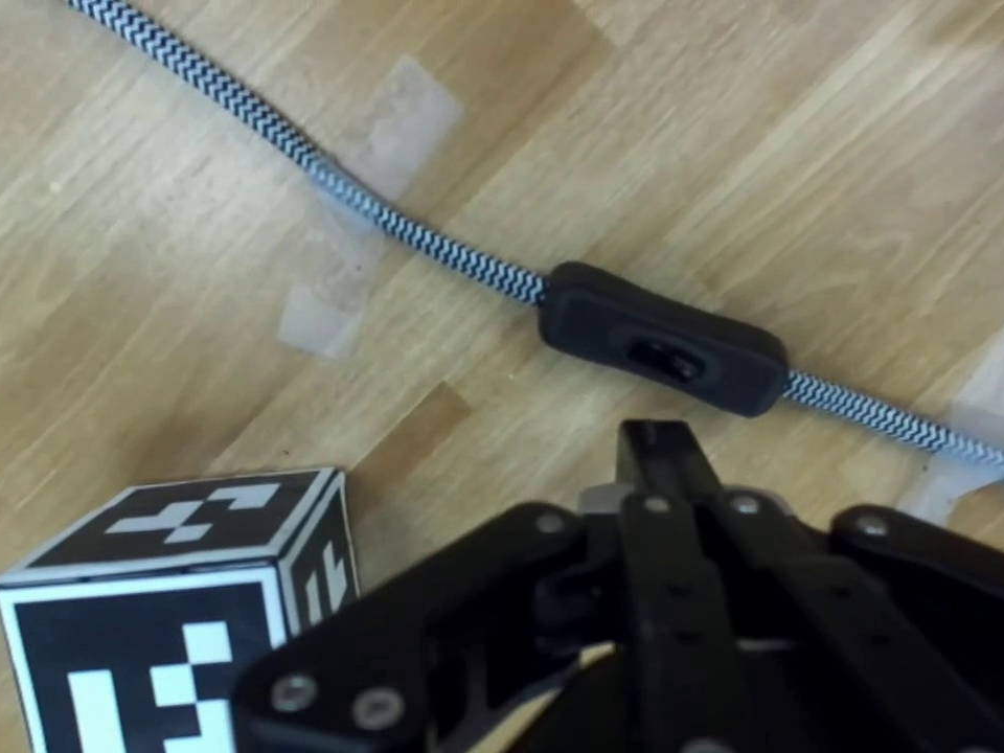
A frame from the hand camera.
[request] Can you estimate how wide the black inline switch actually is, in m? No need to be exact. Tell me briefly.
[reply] 0.02 m or so.
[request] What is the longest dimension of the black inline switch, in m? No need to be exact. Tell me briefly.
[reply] My estimate is 0.06 m.
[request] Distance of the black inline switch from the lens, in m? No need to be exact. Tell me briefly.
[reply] Close to 0.17 m.
